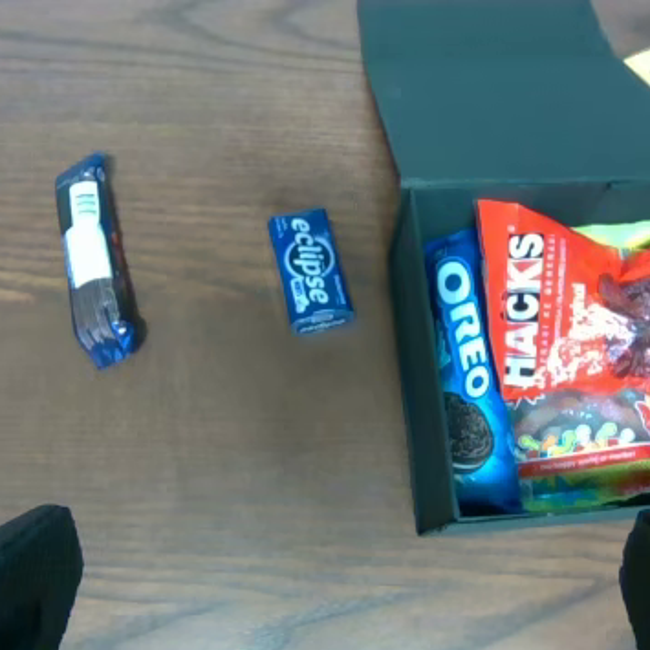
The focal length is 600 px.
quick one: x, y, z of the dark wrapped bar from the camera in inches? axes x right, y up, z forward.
[-5.9, 1.1, 14.0]
